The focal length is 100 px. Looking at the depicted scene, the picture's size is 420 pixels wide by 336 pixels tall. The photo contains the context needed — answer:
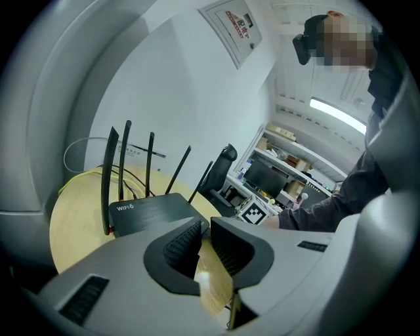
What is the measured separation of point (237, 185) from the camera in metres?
1.411

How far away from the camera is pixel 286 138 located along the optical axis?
151.3cm

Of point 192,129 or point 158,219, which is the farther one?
point 192,129

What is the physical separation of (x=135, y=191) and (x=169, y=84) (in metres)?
0.489

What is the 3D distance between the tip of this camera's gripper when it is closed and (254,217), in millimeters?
196

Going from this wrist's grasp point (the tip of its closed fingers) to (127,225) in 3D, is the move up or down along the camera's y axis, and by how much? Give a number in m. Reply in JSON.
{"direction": "down", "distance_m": 0.064}

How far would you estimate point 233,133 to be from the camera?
0.921 meters

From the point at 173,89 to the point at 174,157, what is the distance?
1.288 feet

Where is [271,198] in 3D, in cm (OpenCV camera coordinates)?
(101.8, 49.2, 139.4)

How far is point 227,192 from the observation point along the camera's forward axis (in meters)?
1.800

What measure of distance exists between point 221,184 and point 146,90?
1265 millimetres

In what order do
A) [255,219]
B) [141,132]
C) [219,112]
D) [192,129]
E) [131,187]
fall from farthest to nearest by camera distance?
[219,112], [192,129], [141,132], [131,187], [255,219]

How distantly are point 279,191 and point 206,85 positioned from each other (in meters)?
1.667

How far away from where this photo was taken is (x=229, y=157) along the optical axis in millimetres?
1245

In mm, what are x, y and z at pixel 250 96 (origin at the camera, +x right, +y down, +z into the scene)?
(407, -685, 801)

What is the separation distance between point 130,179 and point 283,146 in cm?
245.7

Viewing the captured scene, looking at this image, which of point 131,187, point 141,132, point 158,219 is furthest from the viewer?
point 141,132

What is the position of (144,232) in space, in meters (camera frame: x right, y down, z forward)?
(-0.053, 0.054, 0.065)

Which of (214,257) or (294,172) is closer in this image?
(214,257)

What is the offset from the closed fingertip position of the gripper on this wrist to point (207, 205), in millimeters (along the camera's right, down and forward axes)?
(-12, 149, 390)

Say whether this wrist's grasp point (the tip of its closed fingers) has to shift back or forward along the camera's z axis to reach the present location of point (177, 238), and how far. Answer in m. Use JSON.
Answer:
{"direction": "back", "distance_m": 0.045}

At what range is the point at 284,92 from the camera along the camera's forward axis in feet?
5.055

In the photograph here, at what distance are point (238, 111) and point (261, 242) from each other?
0.966 meters

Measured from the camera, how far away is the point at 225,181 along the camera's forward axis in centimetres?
148.5

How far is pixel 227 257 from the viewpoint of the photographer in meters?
0.074

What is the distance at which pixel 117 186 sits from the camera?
25.9cm

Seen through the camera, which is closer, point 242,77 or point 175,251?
point 175,251
